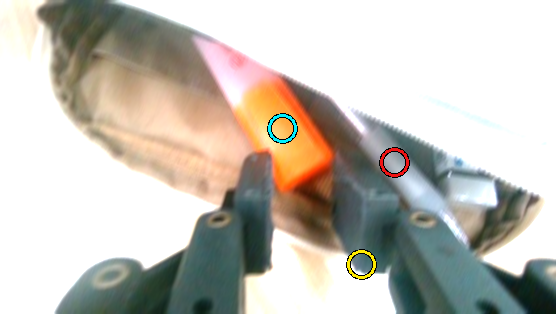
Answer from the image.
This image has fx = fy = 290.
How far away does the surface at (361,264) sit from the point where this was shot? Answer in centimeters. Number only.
7.6
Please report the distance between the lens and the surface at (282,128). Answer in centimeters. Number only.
9.6
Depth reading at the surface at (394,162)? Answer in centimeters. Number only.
11.5
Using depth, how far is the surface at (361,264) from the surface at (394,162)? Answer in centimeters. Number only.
5.4
